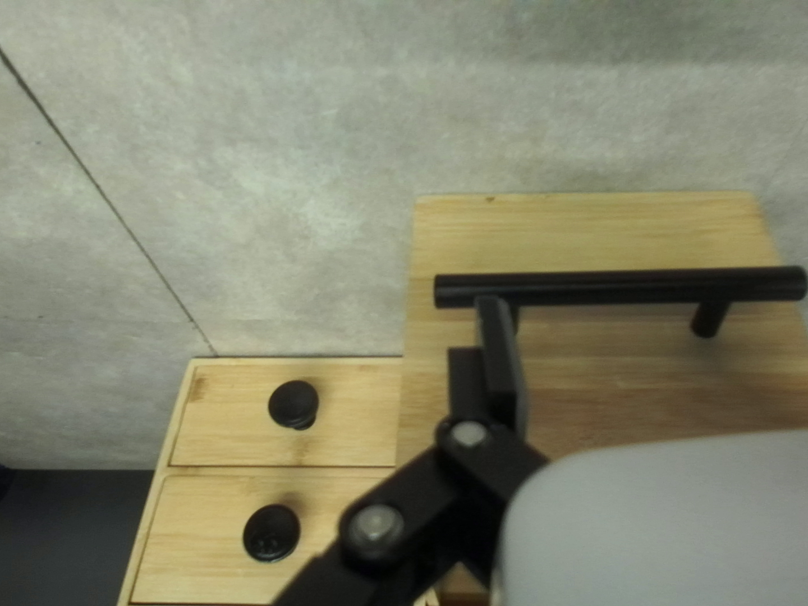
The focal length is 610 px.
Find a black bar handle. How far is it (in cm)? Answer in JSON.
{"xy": [728, 285], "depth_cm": 21.8}
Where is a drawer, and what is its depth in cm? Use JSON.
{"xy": [230, 434], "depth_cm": 38.8}
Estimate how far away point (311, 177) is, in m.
0.287
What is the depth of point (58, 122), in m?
0.259
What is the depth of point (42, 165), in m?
0.276
